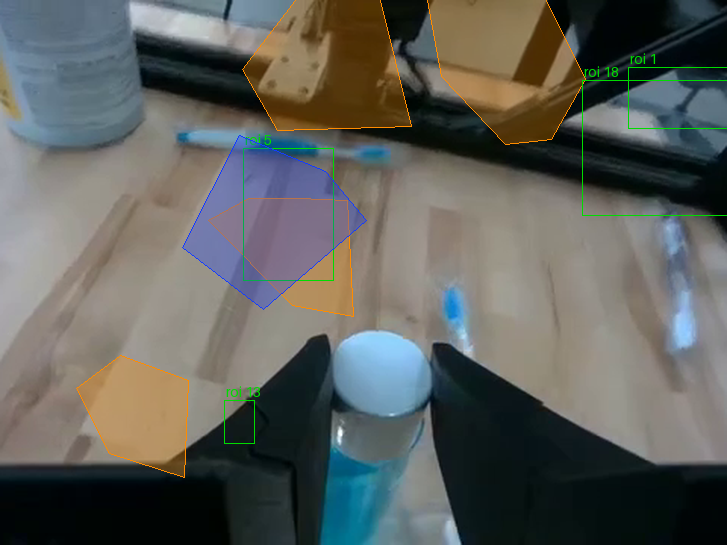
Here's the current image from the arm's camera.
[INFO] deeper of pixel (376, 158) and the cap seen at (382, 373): Pixel (376, 158).
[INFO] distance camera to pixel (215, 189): 37.5 cm.
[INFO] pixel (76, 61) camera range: 33.2 cm.
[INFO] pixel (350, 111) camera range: 45.0 cm.
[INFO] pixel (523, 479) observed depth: 6.3 cm.
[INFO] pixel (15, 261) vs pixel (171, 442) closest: Pixel (171, 442).
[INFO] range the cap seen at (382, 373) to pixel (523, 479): 4.2 cm.
